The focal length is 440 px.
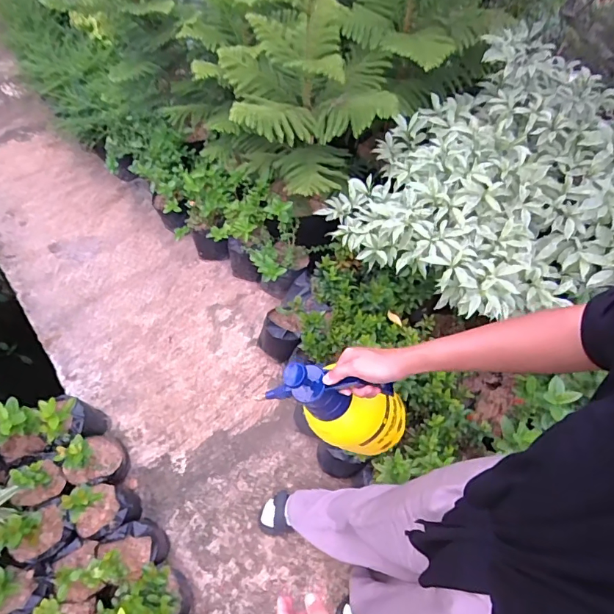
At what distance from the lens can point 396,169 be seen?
1.151 meters

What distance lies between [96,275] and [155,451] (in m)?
0.760

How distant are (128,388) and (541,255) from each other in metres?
1.182

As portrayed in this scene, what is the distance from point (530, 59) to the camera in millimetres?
1145

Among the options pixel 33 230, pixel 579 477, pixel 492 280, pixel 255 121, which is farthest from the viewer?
pixel 33 230

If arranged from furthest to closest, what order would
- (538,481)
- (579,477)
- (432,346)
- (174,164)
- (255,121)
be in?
1. (174,164)
2. (255,121)
3. (432,346)
4. (538,481)
5. (579,477)

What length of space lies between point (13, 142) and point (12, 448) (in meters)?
1.739

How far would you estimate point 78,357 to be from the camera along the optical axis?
1.412m

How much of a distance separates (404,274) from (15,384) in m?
1.989

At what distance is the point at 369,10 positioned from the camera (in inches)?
50.08

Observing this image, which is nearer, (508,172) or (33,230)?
(508,172)

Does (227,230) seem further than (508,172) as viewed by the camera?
Yes

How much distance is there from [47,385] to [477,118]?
219.9cm

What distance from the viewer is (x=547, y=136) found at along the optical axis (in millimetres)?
1091

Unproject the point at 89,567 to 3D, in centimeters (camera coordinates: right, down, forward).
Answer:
(-46.5, 55.8, 90.0)

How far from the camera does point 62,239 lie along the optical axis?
1.726 metres

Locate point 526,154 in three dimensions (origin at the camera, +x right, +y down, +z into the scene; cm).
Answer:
(51.8, -35.9, 107.5)

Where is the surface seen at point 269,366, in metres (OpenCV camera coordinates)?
(-0.121, 0.190, 1.384)

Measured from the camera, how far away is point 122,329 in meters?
1.490

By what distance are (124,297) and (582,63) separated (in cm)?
153.9

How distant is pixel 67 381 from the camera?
4.461 feet

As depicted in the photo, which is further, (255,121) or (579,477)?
(255,121)

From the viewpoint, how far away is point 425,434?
3.534 ft
